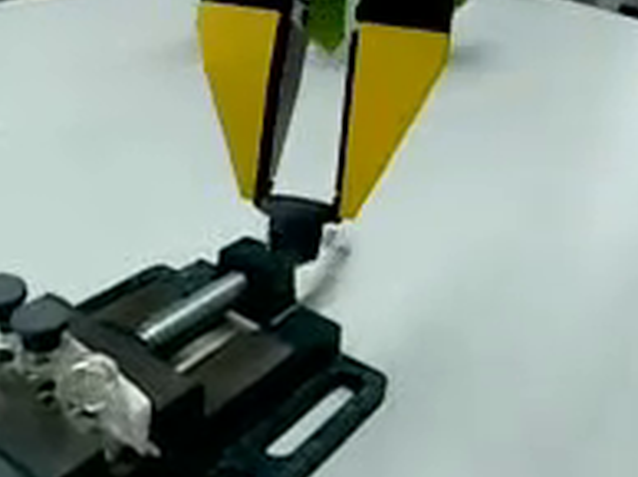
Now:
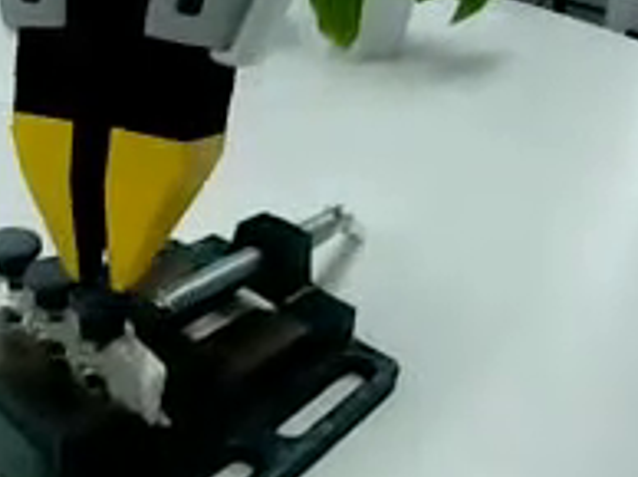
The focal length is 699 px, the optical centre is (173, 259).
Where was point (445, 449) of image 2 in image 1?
[437, 458]
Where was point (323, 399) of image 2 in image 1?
[313, 416]
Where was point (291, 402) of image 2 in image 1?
[280, 422]
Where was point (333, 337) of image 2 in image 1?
[320, 354]
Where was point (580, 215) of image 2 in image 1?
[573, 207]
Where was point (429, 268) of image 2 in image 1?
[419, 274]
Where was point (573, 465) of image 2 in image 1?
[567, 465]
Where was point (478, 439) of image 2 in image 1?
[470, 445]
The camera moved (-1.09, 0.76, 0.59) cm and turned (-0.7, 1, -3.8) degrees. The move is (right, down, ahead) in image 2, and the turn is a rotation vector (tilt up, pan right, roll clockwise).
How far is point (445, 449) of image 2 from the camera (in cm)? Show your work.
Same point in image 1: (437, 458)
Lens distortion: too large to triangulate
Depth by eye ≈ 23.2 cm
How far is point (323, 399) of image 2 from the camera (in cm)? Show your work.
Same point in image 1: (313, 416)
Lens distortion: small
Corrected for the turn = (313, 416) rotated by (0.7, -1, 3.8) degrees = (290, 415)
Shift in x = 290 - 323 = -33 px
Pixels from centre = 290 - 173 = 117 px
Depth = (focal length · move right - pixels from centre · move ahead) / shift = (699 · (-1.09) - 117 · 0.59) / (-33) = (-761.91 - 69.03) / (-33) = -830.94 / (-33) = 25.2 cm
